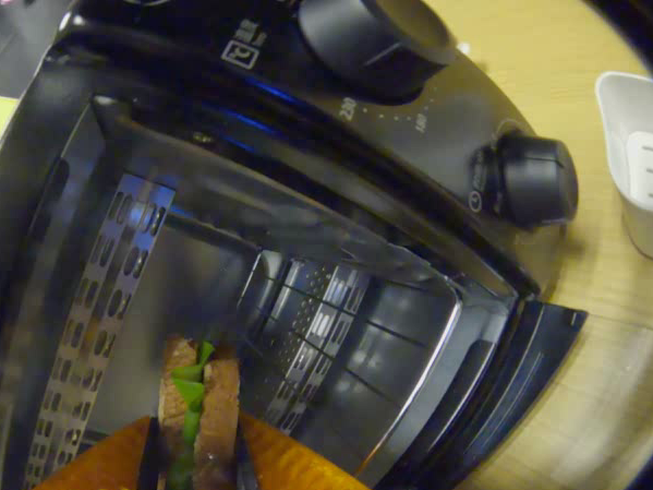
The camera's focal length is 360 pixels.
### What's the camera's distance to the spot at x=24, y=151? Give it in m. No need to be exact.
0.05 m, roughly.

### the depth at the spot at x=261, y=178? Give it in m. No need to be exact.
Roughly 0.08 m.

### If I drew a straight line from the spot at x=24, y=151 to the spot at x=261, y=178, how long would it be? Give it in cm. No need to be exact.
That's roughly 5 cm.

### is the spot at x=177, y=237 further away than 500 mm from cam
nope

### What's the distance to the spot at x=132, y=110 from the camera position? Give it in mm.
Somewhere near 60 mm.

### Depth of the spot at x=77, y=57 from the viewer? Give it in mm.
It's roughly 46 mm from the lens.

